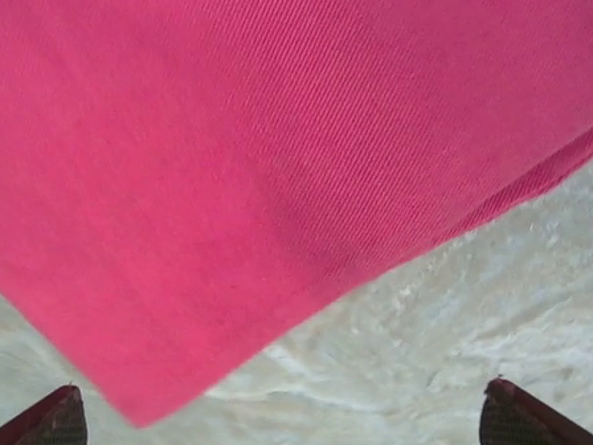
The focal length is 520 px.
Between the surface at column 122, row 256 and the surface at column 5, row 270, what's the distance? Tell me briefly. It comes to 4.3 cm.
Between the surface at column 211, row 261 and the surface at column 35, row 339, what's the distance? Tell me briefly. It comes to 8.2 cm.
Between the surface at column 37, row 435 and the surface at column 5, row 345, what's the distance? Tell me briefly. It comes to 14.8 cm.
From this vantage point, how far off is the surface at column 530, row 417? Tell me briefly. It's roughly 7.8 cm from the lens.
camera to the surface at column 5, row 345 distance pls
Tell me briefly. 20.0 cm from the camera.
